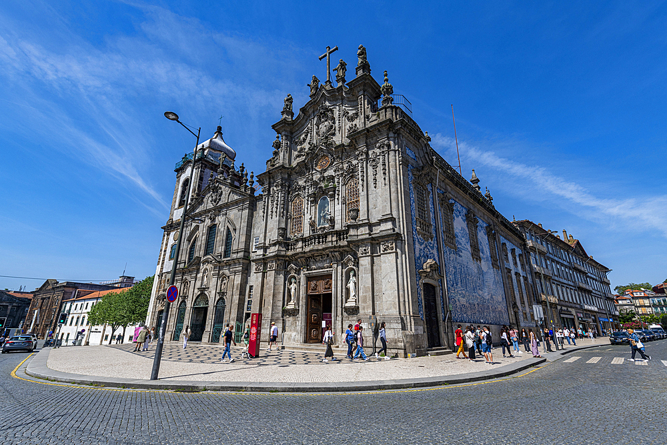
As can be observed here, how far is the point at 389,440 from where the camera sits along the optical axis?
4.43m

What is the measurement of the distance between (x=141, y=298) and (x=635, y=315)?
110979mm

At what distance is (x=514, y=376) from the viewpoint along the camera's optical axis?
10.9m

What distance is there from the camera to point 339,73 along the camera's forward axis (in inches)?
987

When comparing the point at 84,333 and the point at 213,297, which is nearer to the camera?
the point at 213,297

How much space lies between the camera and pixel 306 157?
2506 cm

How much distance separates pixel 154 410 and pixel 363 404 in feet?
14.2

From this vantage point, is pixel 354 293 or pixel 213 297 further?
pixel 213 297

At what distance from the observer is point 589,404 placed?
6.35 metres

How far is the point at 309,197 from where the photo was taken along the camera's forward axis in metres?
24.2

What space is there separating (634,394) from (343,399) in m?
6.91

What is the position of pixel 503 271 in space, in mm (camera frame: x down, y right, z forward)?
(5288, 18188, 32656)

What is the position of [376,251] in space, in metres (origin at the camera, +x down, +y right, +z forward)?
(1.79, 2.62, 18.59)

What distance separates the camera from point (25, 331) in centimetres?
7831

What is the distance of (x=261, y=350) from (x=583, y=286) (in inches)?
2416

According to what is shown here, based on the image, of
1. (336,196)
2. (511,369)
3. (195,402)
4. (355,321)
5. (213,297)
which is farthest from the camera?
(213,297)

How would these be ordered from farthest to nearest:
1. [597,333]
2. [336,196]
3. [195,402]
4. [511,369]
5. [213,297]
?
[597,333] > [213,297] > [336,196] > [511,369] > [195,402]

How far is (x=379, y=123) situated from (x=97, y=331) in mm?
64635

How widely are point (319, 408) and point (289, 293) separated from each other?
1670 centimetres

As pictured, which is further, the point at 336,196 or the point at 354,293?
the point at 336,196

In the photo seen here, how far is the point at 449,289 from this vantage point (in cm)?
2089

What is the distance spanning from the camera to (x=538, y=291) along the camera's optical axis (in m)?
41.8

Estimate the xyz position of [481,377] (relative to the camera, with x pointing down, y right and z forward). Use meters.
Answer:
(5.05, 4.85, 9.95)
